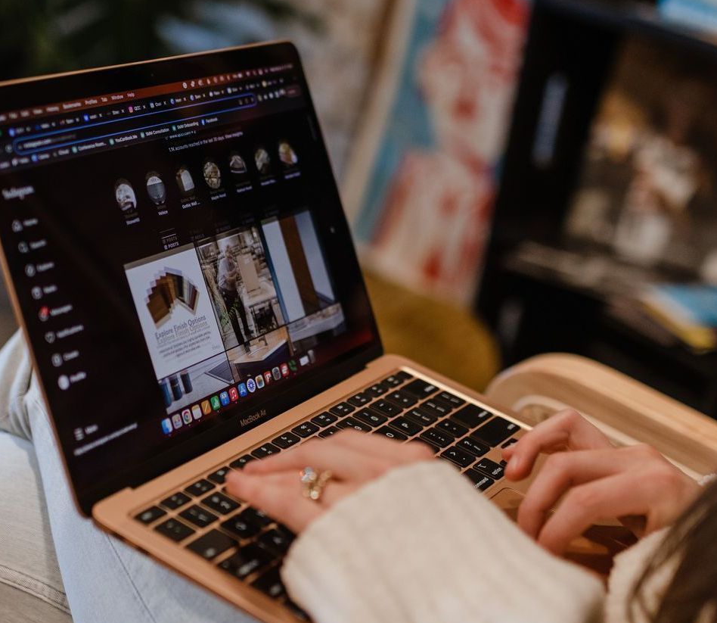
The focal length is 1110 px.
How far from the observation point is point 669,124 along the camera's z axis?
6.55ft

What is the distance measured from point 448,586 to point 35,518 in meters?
0.38

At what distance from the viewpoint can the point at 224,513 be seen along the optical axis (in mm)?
714

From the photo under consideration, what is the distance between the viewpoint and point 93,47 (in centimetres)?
224

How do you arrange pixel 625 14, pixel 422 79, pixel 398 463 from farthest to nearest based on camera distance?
pixel 422 79 → pixel 625 14 → pixel 398 463

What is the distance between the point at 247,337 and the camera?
83cm

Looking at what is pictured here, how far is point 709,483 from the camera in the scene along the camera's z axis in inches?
23.9

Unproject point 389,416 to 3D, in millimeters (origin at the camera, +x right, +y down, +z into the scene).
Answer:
(24, 83, 879)

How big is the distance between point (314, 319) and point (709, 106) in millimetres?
1295

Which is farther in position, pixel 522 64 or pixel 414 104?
pixel 414 104

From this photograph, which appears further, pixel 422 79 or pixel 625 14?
pixel 422 79

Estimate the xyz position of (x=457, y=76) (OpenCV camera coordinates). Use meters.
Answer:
(0.21, -0.49, 2.32)

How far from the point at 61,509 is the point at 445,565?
11.9 inches

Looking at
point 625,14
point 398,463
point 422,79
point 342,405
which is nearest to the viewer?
point 398,463

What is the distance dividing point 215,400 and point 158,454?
70mm

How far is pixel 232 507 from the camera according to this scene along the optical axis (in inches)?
28.4

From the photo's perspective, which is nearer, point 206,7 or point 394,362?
point 394,362

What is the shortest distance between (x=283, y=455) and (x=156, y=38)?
170 cm

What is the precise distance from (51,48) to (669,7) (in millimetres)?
1107

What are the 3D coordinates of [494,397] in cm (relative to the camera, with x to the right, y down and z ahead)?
(13, 8, 107)

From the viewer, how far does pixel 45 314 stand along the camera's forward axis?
683mm

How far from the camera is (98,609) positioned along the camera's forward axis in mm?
727

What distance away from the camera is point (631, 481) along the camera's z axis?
729 mm
